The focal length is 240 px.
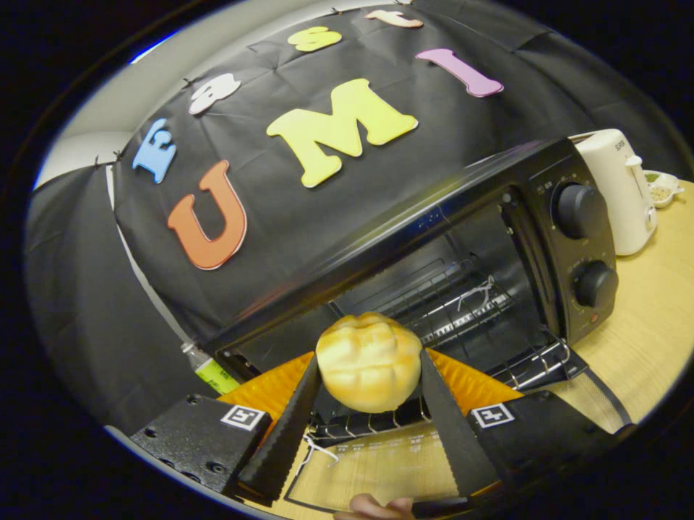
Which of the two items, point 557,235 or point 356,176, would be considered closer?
point 557,235

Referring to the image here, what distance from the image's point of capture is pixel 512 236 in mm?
115

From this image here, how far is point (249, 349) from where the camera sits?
7.20 inches

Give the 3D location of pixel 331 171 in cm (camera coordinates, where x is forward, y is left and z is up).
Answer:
(54.1, 4.2, 24.8)

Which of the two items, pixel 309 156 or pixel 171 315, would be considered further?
pixel 171 315

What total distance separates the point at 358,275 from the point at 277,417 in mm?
88

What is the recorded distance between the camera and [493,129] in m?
0.433

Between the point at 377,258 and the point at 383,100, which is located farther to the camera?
the point at 383,100

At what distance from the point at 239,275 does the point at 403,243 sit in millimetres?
594

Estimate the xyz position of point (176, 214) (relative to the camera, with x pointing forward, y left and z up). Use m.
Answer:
(0.640, 0.587, 0.182)

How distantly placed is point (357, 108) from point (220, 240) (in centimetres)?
56.5

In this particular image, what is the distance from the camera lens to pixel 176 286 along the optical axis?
25.66 inches

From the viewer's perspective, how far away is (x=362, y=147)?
1.707 ft

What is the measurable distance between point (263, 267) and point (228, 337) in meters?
0.452

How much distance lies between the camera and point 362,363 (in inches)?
4.52

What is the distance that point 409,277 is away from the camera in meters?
0.342

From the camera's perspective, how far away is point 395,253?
0.378ft
